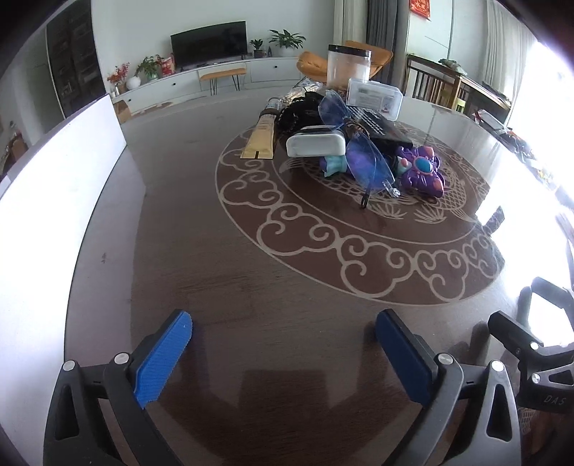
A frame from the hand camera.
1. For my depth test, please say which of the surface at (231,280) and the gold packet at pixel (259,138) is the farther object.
It's the gold packet at pixel (259,138).
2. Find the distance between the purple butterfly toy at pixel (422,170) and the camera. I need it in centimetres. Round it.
It's roughly 16 cm from the lens.
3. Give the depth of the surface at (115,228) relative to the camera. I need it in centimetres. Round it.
About 16 cm from the camera.
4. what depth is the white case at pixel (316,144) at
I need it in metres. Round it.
Estimated at 0.15 m.
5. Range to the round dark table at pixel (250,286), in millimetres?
Approximately 125 mm.
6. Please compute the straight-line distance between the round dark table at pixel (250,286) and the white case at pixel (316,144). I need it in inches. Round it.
I get 4 in.
